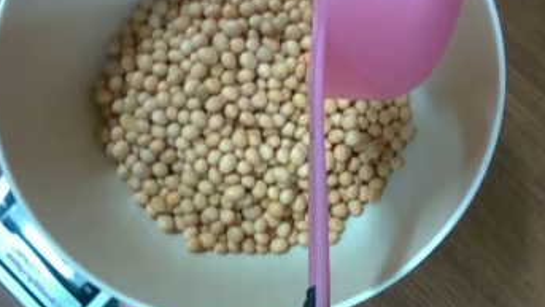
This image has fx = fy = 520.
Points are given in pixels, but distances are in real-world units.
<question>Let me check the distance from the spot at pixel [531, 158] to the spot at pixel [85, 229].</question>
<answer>21 centimetres</answer>
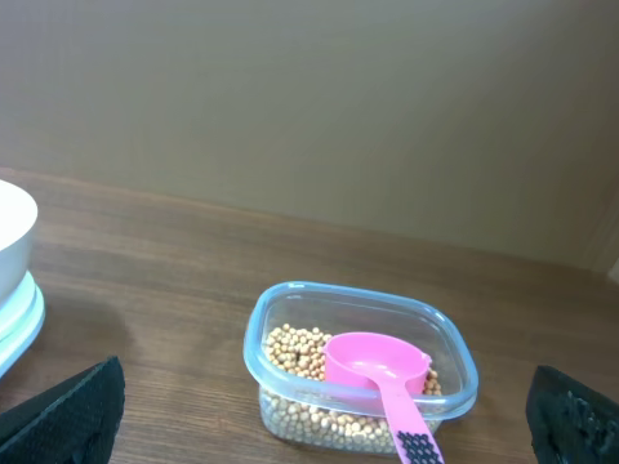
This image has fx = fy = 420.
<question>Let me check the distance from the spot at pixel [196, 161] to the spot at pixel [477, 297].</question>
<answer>43 centimetres</answer>
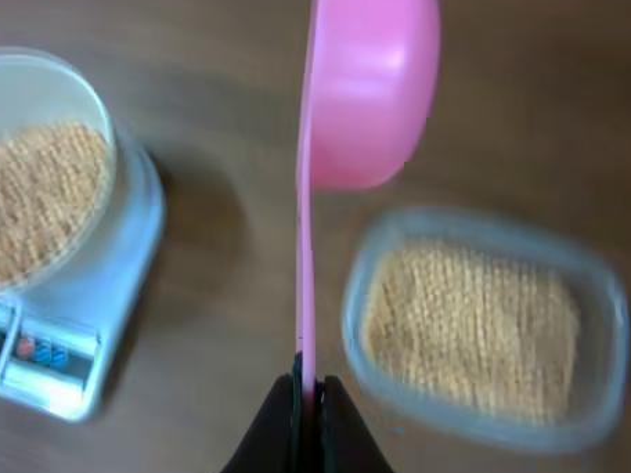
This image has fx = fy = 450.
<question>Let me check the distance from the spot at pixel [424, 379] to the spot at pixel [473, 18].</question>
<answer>32 centimetres</answer>
